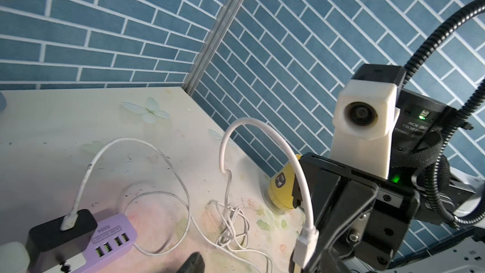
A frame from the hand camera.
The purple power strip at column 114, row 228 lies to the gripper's left.
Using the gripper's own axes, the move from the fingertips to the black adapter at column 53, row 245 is 20.8 centimeters left, 7.8 centimeters down and 6.2 centimeters forward.
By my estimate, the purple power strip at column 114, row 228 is 26.7 centimeters from the camera.
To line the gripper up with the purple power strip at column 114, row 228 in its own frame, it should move 21.0 centimeters left and 13.0 centimeters down.
